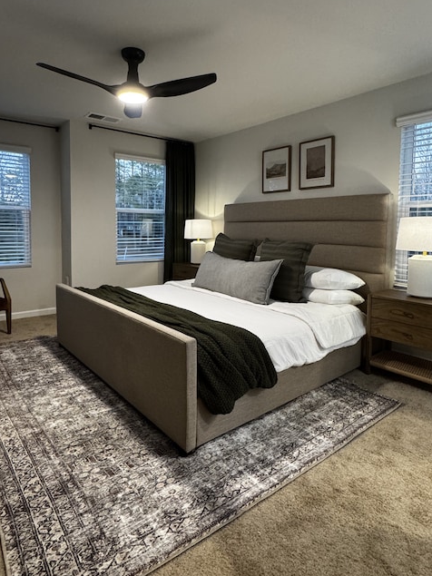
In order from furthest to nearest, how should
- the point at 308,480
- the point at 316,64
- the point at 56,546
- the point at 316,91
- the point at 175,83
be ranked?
the point at 316,91 > the point at 316,64 > the point at 175,83 > the point at 308,480 > the point at 56,546

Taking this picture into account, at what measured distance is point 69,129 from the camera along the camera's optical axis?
433 cm

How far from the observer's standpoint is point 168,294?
355 cm

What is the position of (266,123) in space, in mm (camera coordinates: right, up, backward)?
(631, 2076, -4394)

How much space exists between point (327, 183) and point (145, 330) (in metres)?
2.65

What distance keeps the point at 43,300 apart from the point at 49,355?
178cm

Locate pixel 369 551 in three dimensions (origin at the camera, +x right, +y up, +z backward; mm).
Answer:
(592, -1007, -1565)

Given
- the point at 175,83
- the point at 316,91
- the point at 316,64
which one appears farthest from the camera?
the point at 316,91

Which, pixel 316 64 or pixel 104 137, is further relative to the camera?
pixel 104 137

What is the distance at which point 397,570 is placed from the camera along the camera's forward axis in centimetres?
149

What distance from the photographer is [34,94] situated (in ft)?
11.2

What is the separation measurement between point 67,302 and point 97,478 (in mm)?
1878

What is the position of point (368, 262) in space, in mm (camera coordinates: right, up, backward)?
(1416, 255, -3439)

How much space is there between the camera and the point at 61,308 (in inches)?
139

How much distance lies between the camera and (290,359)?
2474mm

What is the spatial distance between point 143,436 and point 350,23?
2.89m

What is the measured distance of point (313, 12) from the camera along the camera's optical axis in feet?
6.85

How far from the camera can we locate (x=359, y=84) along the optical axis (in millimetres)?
3251

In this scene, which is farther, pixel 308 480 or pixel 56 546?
pixel 308 480

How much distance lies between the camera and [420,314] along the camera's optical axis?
111 inches

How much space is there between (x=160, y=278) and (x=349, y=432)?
3.84 metres

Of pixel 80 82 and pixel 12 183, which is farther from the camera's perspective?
pixel 12 183

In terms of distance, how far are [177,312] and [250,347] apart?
28.3 inches
